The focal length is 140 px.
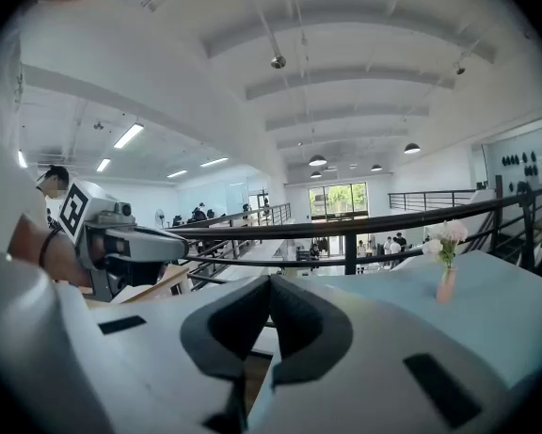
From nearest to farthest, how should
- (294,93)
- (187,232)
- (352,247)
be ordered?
1. (352,247)
2. (187,232)
3. (294,93)

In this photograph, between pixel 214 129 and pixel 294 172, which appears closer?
pixel 214 129

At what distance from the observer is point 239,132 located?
2.74m

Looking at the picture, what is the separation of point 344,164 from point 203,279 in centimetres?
682.5

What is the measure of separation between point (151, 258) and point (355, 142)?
656.9 cm

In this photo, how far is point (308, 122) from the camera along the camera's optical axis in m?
3.70

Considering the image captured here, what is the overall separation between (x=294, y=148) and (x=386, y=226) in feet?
17.59

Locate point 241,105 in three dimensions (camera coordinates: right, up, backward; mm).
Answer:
(-674, 2507, -2643)

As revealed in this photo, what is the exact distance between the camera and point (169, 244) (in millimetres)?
149

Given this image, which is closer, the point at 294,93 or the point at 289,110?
the point at 294,93

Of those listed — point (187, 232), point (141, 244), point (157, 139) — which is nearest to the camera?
point (141, 244)

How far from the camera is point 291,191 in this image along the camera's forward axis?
6.48 metres

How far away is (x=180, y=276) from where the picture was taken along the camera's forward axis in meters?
0.86

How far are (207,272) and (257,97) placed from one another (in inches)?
142.02

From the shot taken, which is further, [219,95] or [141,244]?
[219,95]

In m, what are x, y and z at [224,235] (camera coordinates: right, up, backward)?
(-0.304, -0.125, -0.904)

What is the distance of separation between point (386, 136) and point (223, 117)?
18.542 ft

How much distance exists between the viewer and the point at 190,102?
1441 mm

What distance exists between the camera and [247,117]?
2.92 m

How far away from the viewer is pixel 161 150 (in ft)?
12.12

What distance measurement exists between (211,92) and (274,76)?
1.43 m

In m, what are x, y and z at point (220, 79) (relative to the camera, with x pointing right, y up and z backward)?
(-0.929, 2.505, -1.851)

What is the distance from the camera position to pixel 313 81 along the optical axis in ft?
7.27
